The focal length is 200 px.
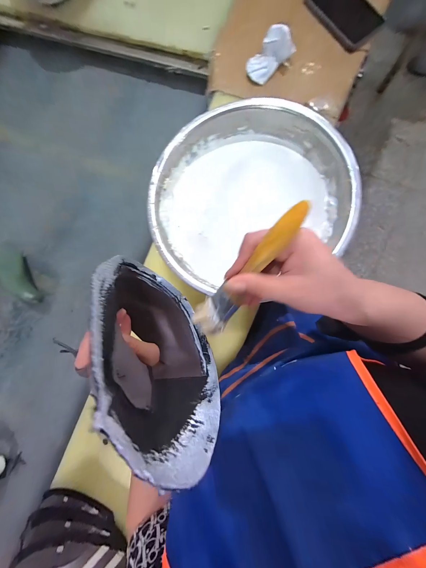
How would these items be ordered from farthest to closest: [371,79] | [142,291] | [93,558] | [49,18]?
[371,79] > [49,18] > [93,558] > [142,291]

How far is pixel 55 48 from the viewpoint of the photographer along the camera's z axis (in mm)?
617

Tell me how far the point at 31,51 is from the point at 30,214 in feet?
1.721

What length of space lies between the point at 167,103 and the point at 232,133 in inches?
12.23

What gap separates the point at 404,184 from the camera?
44.42 inches

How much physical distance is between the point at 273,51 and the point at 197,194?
1.123 feet

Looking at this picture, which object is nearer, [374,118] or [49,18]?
[49,18]

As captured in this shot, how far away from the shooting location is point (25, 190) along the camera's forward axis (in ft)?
1.865

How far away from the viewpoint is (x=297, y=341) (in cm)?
35.1

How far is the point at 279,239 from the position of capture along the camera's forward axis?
0.163 m

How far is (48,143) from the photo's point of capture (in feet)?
1.837

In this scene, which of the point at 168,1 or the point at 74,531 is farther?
the point at 168,1

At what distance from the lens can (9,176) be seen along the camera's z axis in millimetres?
578

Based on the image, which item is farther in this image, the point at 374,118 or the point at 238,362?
the point at 374,118

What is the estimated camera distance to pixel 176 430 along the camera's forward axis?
0.129 m

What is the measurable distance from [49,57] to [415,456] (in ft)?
3.699

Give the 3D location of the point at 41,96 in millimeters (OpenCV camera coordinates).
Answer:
(-491, -536, 581)

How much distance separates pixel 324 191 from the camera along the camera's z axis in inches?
14.14

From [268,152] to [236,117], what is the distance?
87 millimetres

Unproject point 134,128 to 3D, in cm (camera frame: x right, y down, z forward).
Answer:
(-21.5, -42.9, 55.8)

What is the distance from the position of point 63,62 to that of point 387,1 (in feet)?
2.751

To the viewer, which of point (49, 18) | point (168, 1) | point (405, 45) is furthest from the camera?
point (405, 45)

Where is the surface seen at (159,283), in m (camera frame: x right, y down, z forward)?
(-0.073, -0.001, 0.275)
